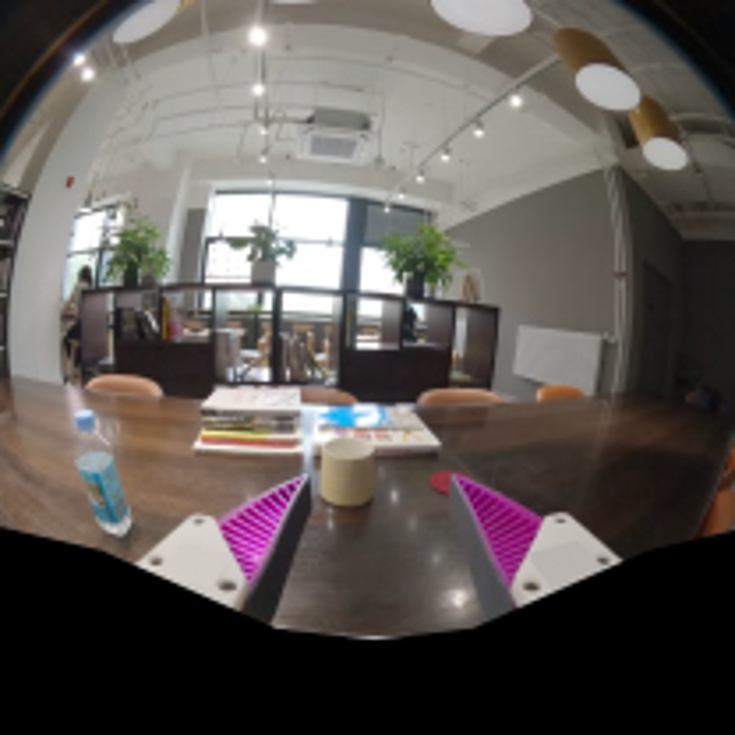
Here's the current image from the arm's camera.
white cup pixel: (x=344, y=468)
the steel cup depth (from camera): Not in this picture.
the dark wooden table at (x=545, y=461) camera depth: 0.62m.
